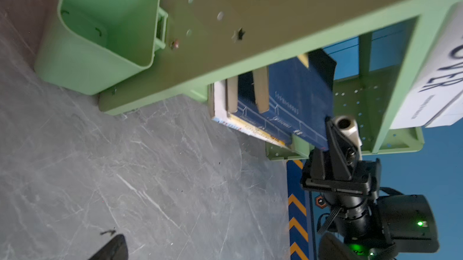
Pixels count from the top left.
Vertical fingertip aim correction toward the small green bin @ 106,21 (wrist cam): up
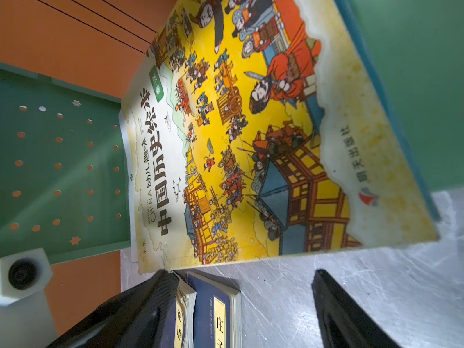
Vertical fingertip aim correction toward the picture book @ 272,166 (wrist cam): up
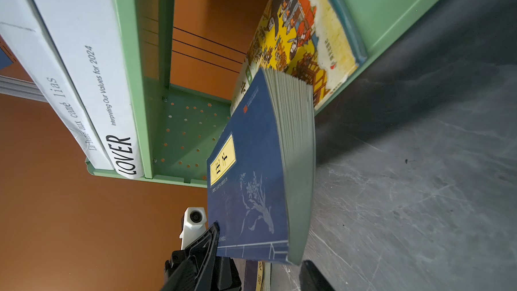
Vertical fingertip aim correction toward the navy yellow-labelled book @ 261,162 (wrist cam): up
